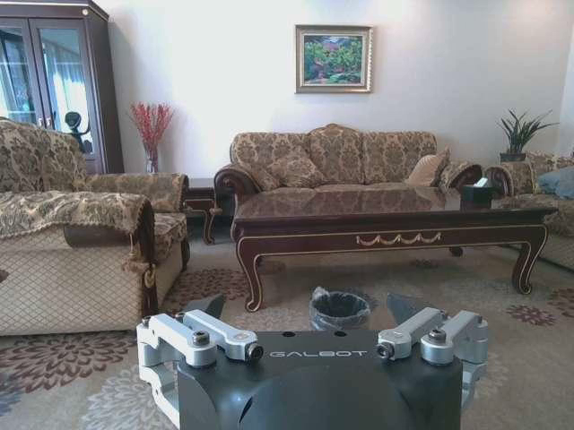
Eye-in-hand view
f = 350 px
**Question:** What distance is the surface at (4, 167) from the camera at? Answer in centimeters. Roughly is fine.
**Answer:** 153 centimeters

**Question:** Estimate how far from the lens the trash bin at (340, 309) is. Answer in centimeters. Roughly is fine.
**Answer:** 144 centimeters

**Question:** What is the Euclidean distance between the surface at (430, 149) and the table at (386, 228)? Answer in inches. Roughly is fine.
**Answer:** 82 inches

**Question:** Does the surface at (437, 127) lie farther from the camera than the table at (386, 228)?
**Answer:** Yep

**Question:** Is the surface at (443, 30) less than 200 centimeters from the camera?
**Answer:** Nope

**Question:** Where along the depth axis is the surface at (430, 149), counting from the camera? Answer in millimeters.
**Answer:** 3527 millimeters

